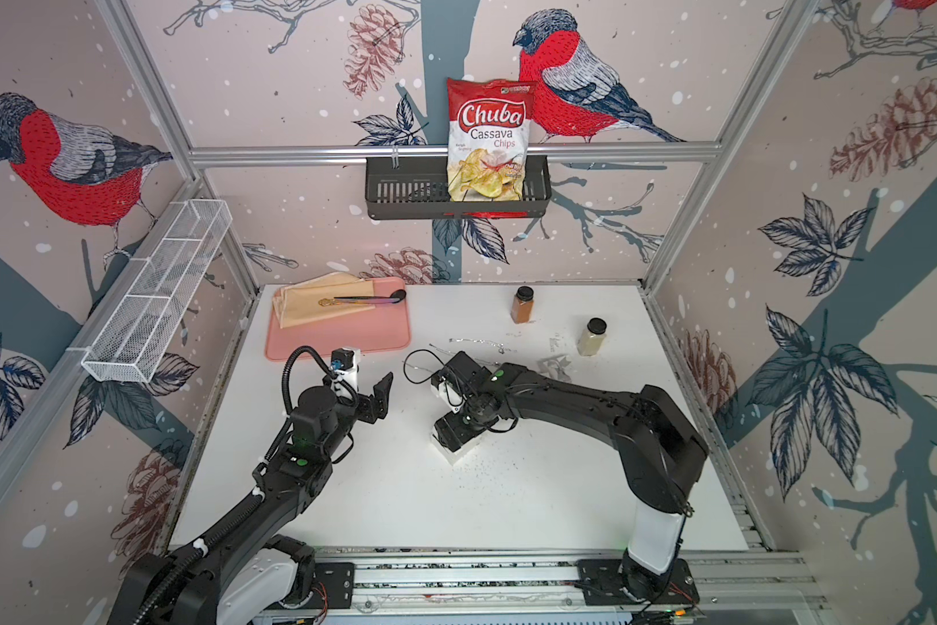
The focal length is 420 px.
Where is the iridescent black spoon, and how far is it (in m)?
(399, 296), 1.189 m
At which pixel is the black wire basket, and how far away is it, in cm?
(398, 188), 95.5 cm
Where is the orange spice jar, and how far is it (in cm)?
(522, 308), 110.4 cm
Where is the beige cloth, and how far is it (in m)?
(297, 304), 1.185 m
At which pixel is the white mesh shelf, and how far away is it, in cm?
(157, 286), 80.1 cm
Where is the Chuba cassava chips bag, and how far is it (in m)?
(489, 120), 0.845 m
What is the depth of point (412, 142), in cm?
95.6
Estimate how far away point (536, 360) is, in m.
1.057
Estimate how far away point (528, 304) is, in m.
1.079
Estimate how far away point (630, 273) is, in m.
1.241
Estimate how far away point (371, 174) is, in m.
0.935
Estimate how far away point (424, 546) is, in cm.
80.8
